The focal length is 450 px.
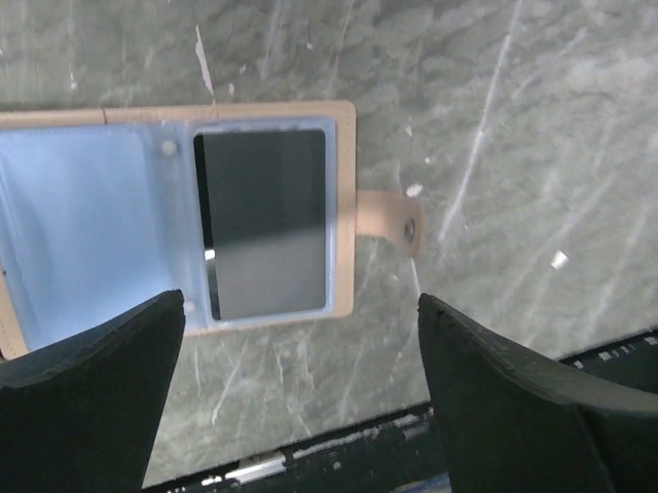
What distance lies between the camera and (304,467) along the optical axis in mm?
263

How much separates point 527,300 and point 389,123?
14.0cm

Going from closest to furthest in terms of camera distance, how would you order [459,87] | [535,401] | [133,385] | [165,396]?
[535,401] → [133,385] → [165,396] → [459,87]

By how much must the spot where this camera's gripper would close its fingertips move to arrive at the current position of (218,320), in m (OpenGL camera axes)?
(-0.043, -0.017, -0.062)

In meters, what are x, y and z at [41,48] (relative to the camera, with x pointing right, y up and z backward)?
(-0.104, 0.071, -0.157)

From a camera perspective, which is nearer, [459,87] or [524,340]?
[459,87]

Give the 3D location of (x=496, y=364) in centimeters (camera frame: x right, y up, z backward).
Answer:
(3.3, -2.3, -8.7)

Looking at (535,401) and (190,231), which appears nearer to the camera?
(535,401)

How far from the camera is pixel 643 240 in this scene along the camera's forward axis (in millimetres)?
271

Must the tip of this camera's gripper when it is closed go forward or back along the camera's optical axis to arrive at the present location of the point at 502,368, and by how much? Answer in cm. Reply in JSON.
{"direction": "back", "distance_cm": 6.4}

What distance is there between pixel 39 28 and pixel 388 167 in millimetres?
148

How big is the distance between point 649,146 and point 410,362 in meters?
0.18

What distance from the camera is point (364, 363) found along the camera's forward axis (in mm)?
248

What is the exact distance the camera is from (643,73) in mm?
229

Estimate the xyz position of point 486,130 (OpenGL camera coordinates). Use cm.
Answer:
(7.6, 5.6, -21.6)

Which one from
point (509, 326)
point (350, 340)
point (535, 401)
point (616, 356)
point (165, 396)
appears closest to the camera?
point (535, 401)

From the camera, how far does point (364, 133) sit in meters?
0.20

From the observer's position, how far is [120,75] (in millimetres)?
167

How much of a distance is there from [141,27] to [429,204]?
147 mm

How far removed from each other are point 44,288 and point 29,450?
139 millimetres

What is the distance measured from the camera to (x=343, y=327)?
23.6 centimetres

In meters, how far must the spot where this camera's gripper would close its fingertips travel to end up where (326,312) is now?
0.08

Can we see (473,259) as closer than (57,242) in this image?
No

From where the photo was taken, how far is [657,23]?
0.22m

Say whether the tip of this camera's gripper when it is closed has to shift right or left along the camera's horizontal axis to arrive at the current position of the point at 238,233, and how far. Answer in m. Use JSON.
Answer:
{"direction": "left", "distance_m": 0.031}

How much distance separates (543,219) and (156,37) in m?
0.21

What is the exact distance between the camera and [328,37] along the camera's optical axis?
182mm
